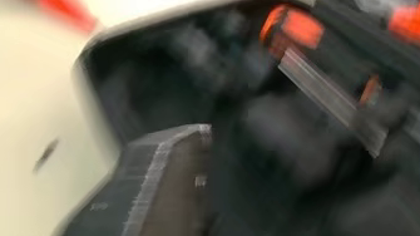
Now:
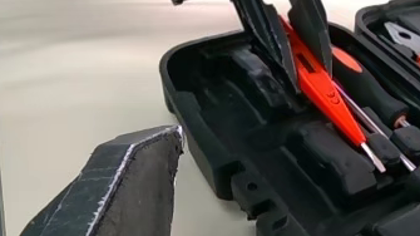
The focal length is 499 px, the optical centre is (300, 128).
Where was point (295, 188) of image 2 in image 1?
[241, 182]
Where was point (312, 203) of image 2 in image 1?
[261, 198]
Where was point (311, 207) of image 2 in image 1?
[259, 203]
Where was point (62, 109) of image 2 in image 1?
out of view
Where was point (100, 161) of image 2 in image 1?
on the gripper
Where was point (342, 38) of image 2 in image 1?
[301, 3]
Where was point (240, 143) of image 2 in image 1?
hidden
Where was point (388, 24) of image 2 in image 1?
out of view
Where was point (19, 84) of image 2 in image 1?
out of view
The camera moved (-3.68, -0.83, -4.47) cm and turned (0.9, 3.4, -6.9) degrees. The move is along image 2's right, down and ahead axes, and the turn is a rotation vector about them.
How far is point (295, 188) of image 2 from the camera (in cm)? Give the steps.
Match in image 1: (241, 182)
Lens distortion: small
Without the rotation = (241, 182) rotated by (-0.9, -3.4, 6.9) degrees = (204, 181)
Parallax in x = 204 − 295 = -91 px
Pixels from centre = 204 − 300 = -96 px
Depth = (focal length × move right − pixels from centre × move ahead) ÷ parallax = (499 × (-3.68) − (-96) × (-4.47)) ÷ (-91) = (-1836.32 − 429.12) ÷ (-91) = -2265.44 ÷ (-91) = 24.9 cm
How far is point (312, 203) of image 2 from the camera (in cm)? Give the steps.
Match in image 1: (261, 198)
Lens distortion: small
Without the rotation = (261, 198) rotated by (-0.9, -3.4, 6.9) degrees = (222, 199)
Parallax in x = 222 − 312 = -90 px
Pixels from centre = 222 − 300 = -78 px
Depth = (focal length × move right − pixels from centre × move ahead) ÷ parallax = (499 × (-3.68) − (-78) × (-4.47)) ÷ (-90) = (-1836.32 − 348.66) ÷ (-90) = -2184.98 ÷ (-90) = 24.3 cm
